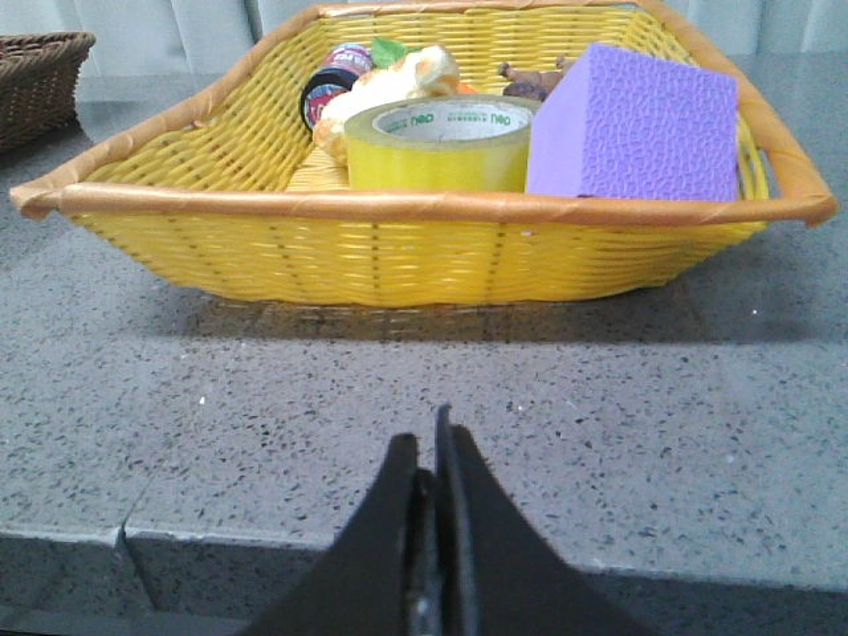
If the gripper is at the image centre, which way, right or left, must it move in the image to reach the purple block seen at (634,125)?
Right.
Sorting the image centre and the purple block seen at (634,125) by x descending, which comes first, the centre or the object?
The object.
